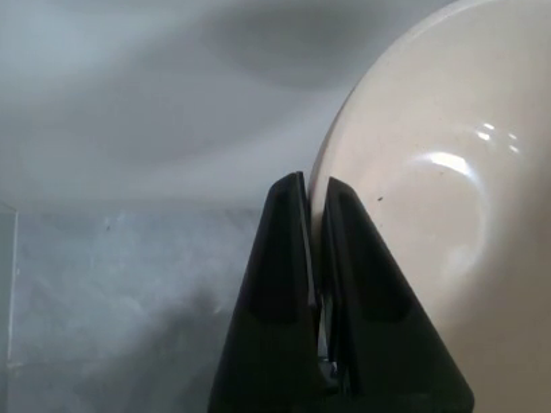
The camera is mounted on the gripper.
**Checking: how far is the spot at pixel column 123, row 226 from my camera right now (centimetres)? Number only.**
71.5

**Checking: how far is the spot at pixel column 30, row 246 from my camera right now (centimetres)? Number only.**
67.6

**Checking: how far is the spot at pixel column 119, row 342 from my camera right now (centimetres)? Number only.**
70.0

